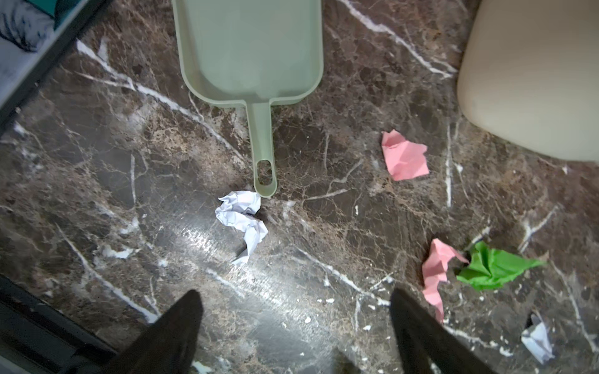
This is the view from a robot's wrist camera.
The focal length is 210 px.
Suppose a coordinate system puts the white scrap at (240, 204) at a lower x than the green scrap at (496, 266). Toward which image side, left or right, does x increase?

right

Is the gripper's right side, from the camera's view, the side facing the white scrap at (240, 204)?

no

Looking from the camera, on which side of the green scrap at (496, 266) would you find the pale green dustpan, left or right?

left

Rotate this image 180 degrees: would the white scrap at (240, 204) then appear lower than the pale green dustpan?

no

